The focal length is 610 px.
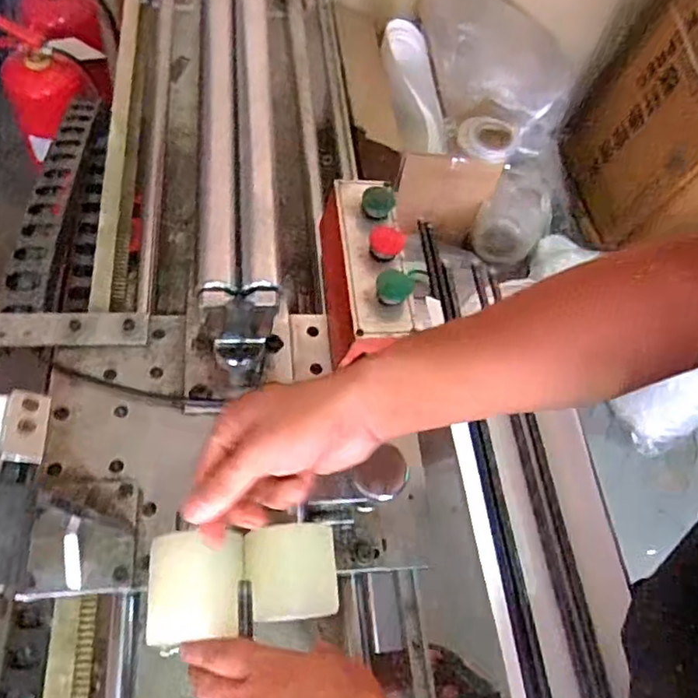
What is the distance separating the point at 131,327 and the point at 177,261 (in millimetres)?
182

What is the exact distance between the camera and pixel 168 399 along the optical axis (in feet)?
2.20

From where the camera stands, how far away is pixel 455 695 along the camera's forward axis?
1261 mm

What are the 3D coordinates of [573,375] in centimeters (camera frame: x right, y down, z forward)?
(14.9, 1.7, 41.5)

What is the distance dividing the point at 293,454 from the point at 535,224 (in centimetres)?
152.7

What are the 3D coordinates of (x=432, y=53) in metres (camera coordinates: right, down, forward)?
(0.227, -0.812, 1.655)

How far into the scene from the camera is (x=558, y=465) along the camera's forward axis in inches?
26.48

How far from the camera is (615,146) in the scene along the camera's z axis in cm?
183.7

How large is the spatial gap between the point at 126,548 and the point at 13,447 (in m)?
0.25

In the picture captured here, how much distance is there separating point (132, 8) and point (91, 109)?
10.22 inches

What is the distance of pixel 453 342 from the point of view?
0.41 metres

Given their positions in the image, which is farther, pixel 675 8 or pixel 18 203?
pixel 18 203

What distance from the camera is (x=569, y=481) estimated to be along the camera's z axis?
25.79 inches

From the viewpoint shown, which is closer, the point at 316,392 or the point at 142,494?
the point at 316,392

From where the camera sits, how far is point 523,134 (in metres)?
1.76

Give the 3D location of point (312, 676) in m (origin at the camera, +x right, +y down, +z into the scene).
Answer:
(-0.023, 0.205, 0.395)

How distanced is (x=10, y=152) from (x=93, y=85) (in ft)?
2.19

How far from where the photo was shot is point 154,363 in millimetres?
692

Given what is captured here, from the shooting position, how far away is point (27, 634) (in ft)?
2.71

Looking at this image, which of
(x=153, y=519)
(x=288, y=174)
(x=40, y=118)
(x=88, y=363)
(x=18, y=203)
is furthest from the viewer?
(x=18, y=203)

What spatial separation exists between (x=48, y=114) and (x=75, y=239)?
0.46m

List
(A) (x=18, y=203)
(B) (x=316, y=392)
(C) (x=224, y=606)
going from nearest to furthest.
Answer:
(B) (x=316, y=392) → (C) (x=224, y=606) → (A) (x=18, y=203)

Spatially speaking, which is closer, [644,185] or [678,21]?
[678,21]
